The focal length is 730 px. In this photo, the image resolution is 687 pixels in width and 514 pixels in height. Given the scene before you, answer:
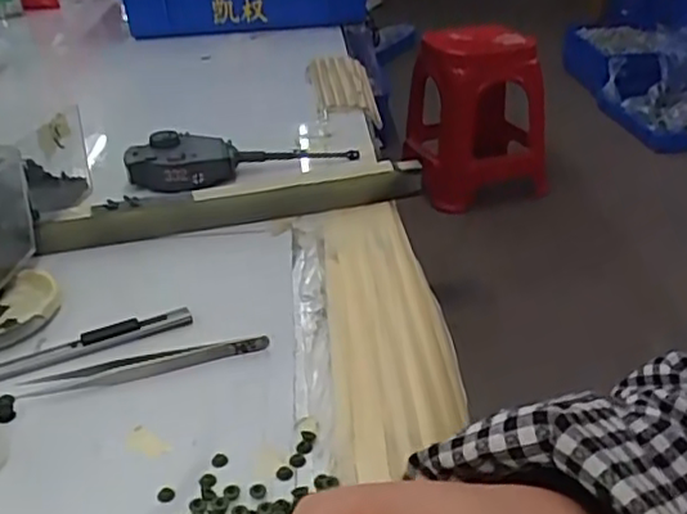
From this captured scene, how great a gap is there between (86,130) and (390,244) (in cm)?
81.5

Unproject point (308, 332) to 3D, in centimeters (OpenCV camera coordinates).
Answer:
(-2.0, 4.3, 41.6)

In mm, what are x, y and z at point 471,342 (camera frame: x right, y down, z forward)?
(316, 211, 1808)

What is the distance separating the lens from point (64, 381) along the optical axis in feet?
1.24

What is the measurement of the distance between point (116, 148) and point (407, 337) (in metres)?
0.91

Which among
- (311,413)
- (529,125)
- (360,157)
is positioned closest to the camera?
(311,413)

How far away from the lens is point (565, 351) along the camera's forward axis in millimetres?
1934

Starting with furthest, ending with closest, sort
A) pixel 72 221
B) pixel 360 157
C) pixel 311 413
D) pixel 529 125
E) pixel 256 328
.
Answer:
pixel 529 125 > pixel 360 157 > pixel 72 221 > pixel 256 328 > pixel 311 413

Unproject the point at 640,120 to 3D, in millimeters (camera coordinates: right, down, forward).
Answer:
(1057, -489, 2615)

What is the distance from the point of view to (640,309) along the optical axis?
6.677ft

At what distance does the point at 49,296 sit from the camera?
0.44 meters

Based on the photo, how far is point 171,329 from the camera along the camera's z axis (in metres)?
0.42

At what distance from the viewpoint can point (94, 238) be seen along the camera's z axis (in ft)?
1.67

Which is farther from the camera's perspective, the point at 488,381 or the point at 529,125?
the point at 529,125

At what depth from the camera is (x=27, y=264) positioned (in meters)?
0.47

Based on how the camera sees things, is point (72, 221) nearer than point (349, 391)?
No

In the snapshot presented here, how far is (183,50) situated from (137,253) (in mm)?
592

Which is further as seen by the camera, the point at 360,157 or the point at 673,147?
the point at 673,147

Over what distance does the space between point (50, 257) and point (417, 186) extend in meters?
0.26

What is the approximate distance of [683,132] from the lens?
2.53 metres

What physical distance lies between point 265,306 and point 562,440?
0.27m

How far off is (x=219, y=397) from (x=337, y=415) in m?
0.07

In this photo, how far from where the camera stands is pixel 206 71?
1.04 m
